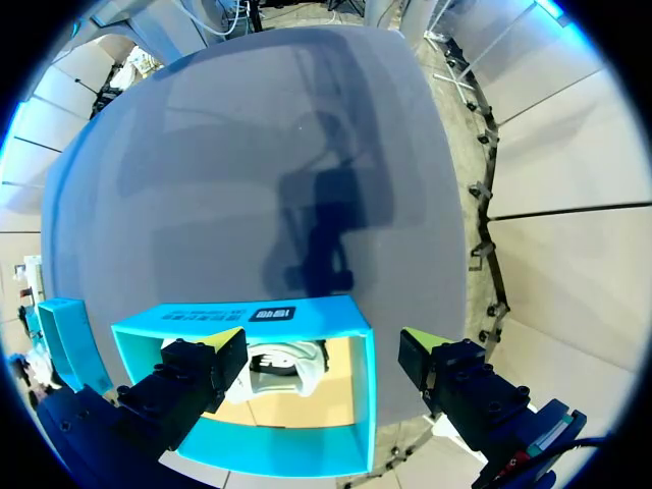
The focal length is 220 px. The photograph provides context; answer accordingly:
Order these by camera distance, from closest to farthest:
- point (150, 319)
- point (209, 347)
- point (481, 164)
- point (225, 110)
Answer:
point (209, 347) < point (150, 319) < point (225, 110) < point (481, 164)

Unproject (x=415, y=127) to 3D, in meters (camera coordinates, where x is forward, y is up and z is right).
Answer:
(0.338, 0.231, 0.173)

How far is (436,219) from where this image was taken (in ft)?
1.123

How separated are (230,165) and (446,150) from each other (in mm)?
404

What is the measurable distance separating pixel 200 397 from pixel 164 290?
384 millimetres

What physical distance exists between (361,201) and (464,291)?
265 millimetres

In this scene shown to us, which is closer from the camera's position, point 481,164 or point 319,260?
point 319,260

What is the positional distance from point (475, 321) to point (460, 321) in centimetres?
119.3

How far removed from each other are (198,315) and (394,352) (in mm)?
335

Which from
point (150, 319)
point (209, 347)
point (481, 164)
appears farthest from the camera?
point (481, 164)

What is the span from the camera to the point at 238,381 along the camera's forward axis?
0.728 feet

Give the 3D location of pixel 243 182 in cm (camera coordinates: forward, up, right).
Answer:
(32.9, 11.0, -13.3)

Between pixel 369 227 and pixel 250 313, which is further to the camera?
pixel 369 227

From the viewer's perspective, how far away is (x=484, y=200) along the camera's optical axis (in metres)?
1.117

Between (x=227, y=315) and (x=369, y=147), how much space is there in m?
0.346

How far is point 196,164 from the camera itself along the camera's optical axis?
1.062 feet

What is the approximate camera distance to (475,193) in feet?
3.673

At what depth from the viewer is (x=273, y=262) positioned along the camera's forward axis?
0.333 m

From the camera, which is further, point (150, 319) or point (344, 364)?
point (344, 364)

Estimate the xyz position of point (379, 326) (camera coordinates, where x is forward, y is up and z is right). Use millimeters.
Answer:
(342, -132, 94)

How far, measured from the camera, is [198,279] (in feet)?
1.078

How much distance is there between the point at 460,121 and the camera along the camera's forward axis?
1.142 m

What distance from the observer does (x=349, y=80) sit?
1.084 ft
